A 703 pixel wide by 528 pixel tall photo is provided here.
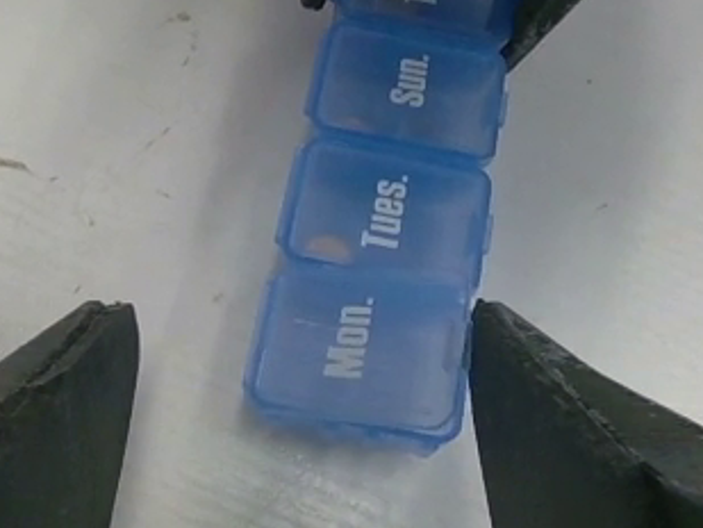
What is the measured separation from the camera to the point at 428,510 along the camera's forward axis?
0.176 metres

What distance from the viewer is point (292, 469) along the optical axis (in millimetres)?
177

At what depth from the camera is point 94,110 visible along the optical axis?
20.1 centimetres

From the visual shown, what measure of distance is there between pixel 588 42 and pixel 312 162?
0.280 ft

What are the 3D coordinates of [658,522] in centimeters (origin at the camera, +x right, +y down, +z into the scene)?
(2.3, 2.0, 7.1)

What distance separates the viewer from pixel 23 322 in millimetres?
182

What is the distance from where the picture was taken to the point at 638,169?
207 mm

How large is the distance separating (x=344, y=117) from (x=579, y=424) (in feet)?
0.326

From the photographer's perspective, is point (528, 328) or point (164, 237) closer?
point (528, 328)

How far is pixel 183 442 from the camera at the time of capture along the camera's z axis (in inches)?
6.95

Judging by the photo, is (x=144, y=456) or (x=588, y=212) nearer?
(x=144, y=456)

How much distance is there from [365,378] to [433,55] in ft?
0.229

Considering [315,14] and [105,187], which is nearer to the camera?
[105,187]

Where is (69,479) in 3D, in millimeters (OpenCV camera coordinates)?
(-35, 26, 109)

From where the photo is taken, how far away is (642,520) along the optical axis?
0.073 meters

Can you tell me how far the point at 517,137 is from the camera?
208mm

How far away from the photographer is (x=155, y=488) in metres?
0.173

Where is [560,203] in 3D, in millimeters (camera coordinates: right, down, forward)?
(47, -14, 203)

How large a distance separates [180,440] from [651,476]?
11.4cm

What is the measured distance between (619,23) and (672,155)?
0.123ft

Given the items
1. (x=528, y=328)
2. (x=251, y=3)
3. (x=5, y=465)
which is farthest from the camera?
(x=251, y=3)

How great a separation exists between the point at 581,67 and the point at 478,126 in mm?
50

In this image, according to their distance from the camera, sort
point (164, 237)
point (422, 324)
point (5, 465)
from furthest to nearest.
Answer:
point (164, 237) > point (422, 324) > point (5, 465)
